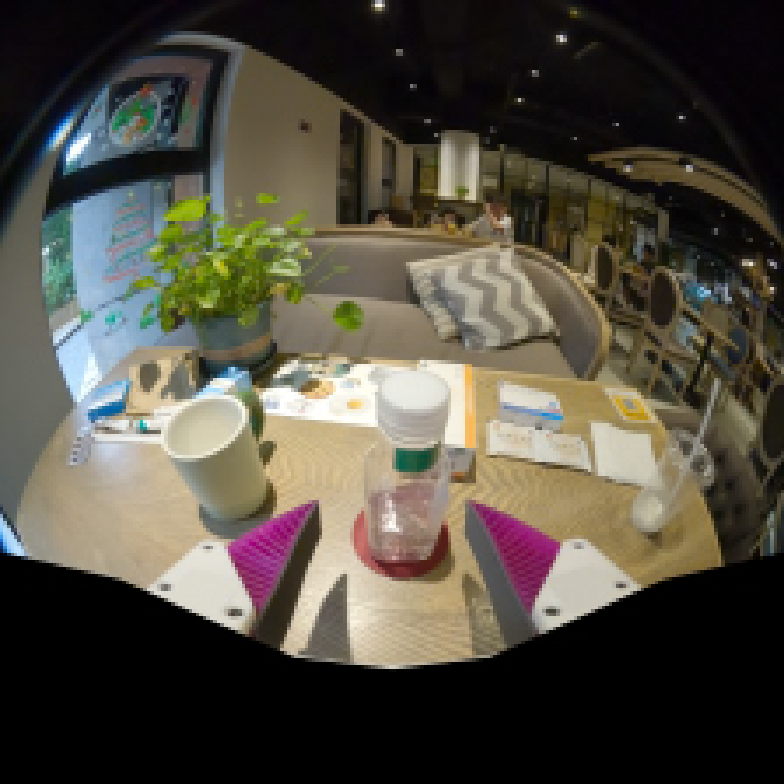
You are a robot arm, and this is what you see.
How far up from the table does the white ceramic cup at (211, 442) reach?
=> Its top is 9.5 centimeters up.
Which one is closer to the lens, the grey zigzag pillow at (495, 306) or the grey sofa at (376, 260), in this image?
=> I'd say the grey zigzag pillow.
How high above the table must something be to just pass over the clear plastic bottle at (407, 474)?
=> Its top is 16.7 centimeters up.
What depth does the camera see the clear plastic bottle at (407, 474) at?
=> 17.2 centimeters from the camera.
